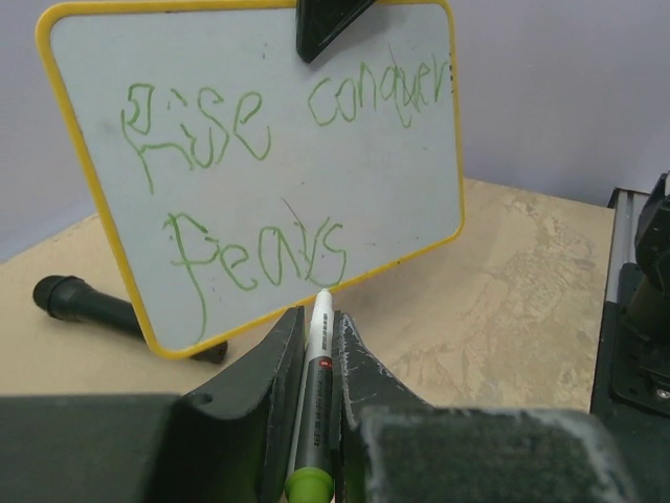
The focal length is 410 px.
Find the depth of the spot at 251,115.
10.7 in.
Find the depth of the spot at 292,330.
4.6 in.
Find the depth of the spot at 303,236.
12.1 in.
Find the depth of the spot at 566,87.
22.7 in.
